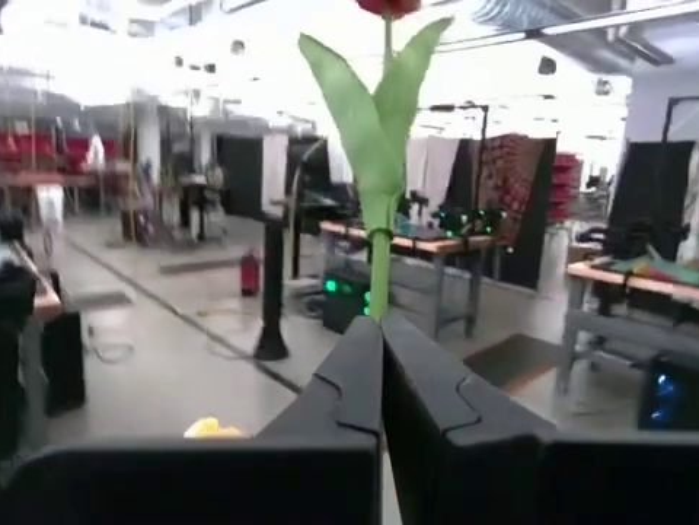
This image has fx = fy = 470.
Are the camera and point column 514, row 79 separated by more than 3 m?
Yes.
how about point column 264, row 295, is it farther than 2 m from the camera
Yes.
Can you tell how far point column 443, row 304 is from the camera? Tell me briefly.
Roughly 3.89 m.
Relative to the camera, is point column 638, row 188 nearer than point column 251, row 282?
Yes.
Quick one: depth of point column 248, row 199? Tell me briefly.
Somewhere near 5.76 m.
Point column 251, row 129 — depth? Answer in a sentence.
It's 5.51 m away.
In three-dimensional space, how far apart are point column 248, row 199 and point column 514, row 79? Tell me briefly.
roughly 3.24 m
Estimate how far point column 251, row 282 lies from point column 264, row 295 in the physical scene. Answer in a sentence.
The distance is about 1.28 m.
